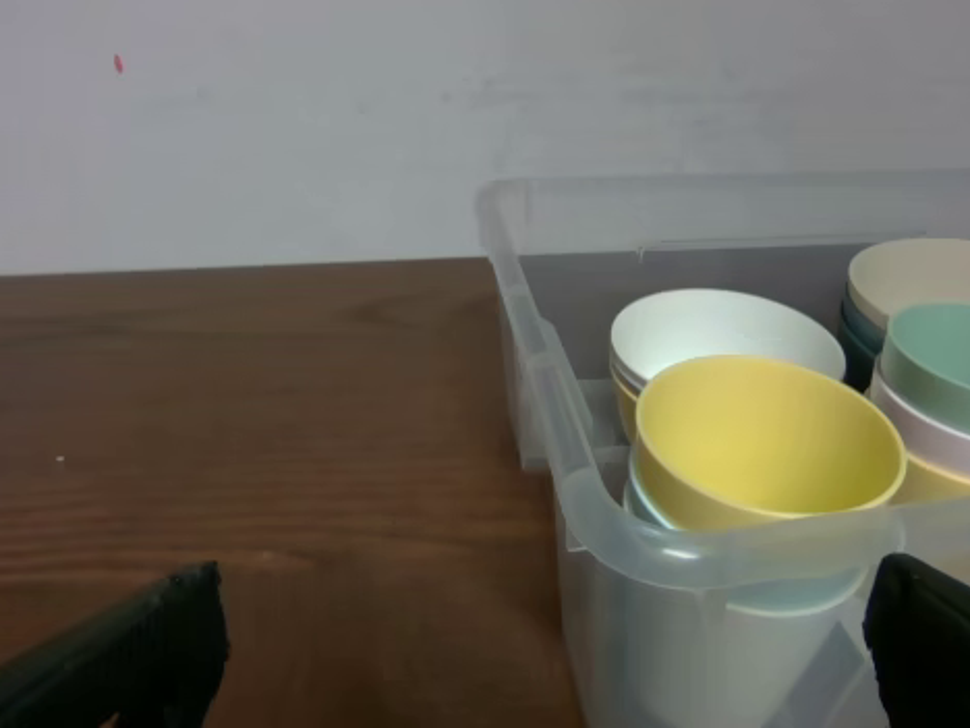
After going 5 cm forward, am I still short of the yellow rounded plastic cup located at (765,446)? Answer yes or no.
Yes
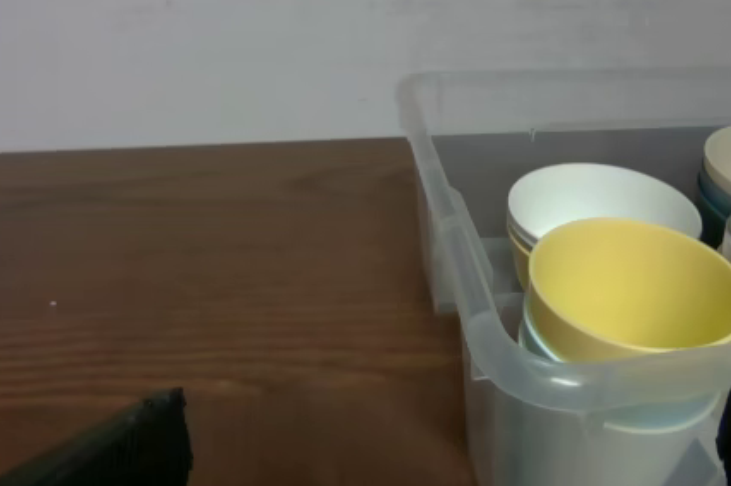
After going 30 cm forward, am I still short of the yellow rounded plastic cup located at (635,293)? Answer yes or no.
No
